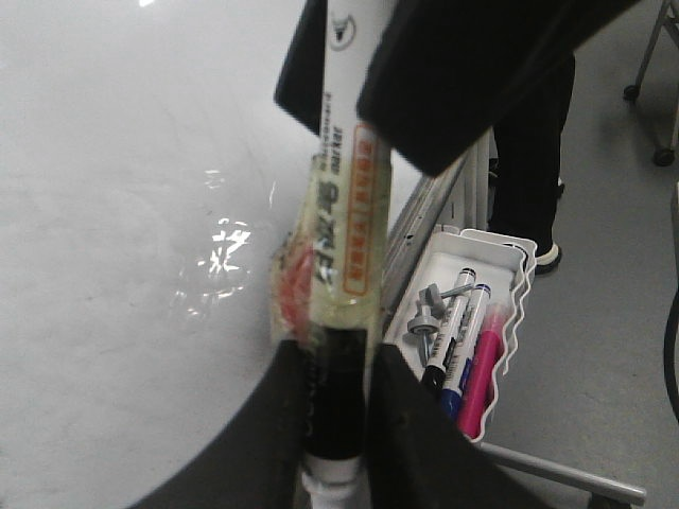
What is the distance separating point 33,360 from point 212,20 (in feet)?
0.574

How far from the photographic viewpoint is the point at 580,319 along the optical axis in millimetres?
1278

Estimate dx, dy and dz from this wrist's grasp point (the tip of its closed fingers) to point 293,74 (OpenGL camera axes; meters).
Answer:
(-0.011, 0.071, -0.008)

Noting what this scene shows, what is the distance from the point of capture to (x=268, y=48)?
270 mm

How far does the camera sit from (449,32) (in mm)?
85

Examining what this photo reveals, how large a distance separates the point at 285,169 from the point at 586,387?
1117mm

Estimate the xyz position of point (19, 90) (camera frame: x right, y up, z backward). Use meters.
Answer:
(-0.107, 0.048, -0.177)

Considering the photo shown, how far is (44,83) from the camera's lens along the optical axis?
0.183m

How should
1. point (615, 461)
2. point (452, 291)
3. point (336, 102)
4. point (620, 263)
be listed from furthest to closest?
point (620, 263)
point (615, 461)
point (452, 291)
point (336, 102)

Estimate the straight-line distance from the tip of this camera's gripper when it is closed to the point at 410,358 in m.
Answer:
0.319

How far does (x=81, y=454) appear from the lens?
0.142m

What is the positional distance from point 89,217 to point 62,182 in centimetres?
1.4

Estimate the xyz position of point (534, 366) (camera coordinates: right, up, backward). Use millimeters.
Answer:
(439, -301, -1192)

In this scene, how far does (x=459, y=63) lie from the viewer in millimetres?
87

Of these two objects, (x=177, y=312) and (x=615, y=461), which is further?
(x=615, y=461)

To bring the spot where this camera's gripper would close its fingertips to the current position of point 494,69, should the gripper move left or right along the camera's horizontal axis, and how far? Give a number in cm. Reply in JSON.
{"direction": "right", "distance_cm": 2.6}

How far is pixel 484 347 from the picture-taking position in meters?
0.412

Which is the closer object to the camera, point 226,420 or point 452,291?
point 226,420

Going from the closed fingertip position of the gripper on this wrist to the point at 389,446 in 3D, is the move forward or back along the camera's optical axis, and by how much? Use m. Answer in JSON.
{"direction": "back", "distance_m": 0.035}

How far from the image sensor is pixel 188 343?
0.574 feet

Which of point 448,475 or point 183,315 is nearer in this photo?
point 448,475

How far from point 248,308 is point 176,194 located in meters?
0.051

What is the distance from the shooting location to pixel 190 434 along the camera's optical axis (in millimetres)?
161

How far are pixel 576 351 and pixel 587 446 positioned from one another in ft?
0.765

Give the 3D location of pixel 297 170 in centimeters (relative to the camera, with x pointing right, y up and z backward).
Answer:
(-2.0, 3.0, -24.4)

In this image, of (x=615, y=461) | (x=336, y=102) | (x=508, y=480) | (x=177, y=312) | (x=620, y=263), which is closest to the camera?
(x=508, y=480)

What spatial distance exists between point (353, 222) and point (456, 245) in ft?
1.420
